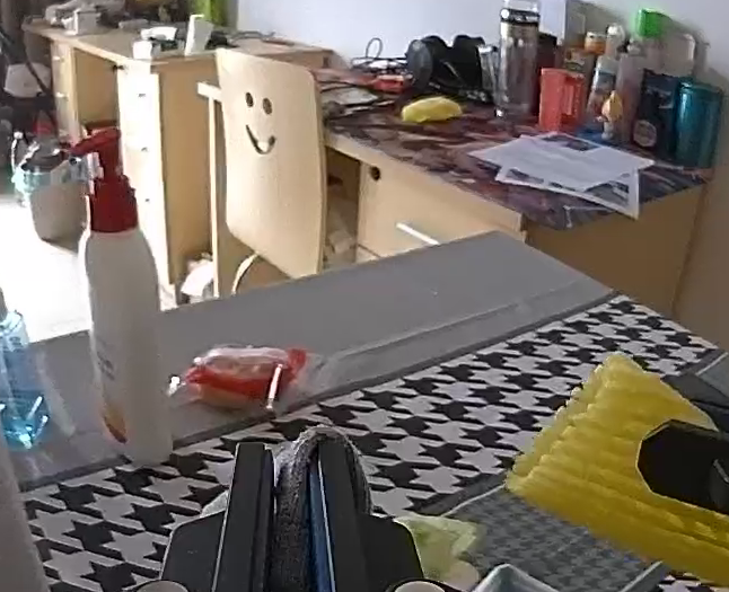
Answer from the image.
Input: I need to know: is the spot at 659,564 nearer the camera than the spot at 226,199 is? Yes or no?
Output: yes
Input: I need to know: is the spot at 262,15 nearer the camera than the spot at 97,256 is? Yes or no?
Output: no
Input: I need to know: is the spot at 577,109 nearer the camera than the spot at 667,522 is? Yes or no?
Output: no
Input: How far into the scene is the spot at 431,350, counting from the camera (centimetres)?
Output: approximately 54.3 cm
